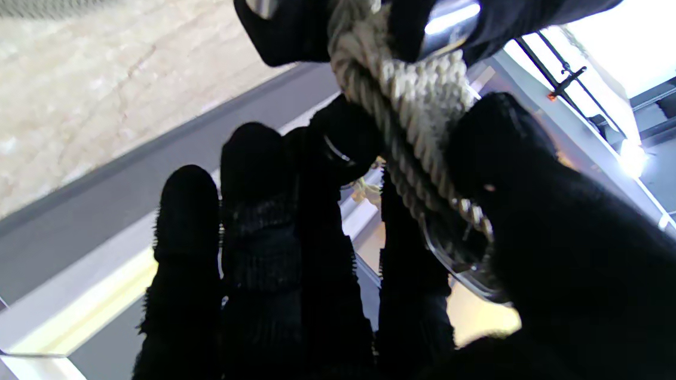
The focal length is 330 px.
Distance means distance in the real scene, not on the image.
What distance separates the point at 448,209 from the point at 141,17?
27.3 cm
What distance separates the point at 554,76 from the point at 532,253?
119.6 cm
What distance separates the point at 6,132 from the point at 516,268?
33.9 cm
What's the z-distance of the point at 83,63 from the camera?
23.7 cm
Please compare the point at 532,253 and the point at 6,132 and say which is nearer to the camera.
the point at 532,253
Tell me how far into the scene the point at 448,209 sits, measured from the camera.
9.6 cm
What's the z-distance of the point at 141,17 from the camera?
24.4 cm
